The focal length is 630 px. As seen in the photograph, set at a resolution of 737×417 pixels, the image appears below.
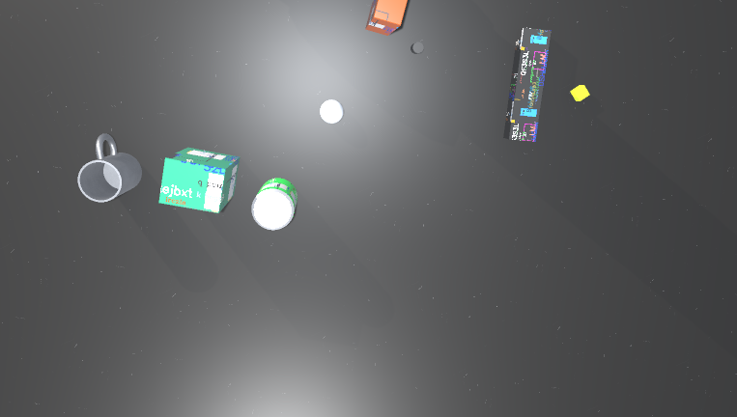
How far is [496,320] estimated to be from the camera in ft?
3.859

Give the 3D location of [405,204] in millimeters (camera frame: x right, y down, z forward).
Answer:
(65, -8, 1122)

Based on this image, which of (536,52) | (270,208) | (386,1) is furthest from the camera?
(536,52)

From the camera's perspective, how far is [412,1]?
105.5 cm

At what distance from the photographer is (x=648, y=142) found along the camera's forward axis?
3.701 ft

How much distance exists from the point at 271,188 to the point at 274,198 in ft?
0.052

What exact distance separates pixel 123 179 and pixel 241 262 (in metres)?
0.252

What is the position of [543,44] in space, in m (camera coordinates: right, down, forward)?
(0.292, -0.274, 1.047)

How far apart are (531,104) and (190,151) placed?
0.576 metres

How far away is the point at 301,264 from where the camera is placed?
1.131m

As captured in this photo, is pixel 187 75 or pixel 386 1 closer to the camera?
pixel 386 1

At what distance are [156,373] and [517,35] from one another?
2.879ft

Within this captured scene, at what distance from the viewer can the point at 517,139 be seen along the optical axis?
107.6cm

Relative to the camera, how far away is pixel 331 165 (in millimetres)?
1100

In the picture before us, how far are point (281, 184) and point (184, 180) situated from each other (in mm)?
162

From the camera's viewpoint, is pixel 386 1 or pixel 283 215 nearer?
pixel 386 1

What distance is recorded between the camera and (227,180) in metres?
0.976

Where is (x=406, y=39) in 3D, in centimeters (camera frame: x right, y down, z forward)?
(6.4, -28.7, 106.6)

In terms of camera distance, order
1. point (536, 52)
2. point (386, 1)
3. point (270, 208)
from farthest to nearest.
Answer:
point (536, 52), point (270, 208), point (386, 1)

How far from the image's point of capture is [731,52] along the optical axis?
1106 mm

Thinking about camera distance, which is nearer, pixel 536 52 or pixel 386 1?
pixel 386 1

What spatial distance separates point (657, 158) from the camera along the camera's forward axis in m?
1.135

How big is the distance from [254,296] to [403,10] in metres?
0.569
